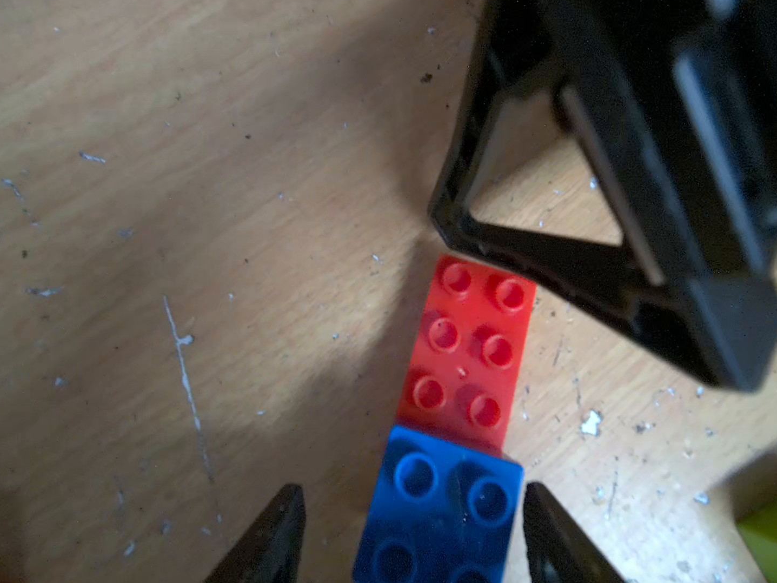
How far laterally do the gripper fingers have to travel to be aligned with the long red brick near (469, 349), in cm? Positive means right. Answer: 2
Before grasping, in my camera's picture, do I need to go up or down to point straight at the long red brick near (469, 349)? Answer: up
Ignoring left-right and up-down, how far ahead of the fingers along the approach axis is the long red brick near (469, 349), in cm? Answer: 3
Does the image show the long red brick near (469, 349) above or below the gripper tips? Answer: above
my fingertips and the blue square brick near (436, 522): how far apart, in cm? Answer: 1
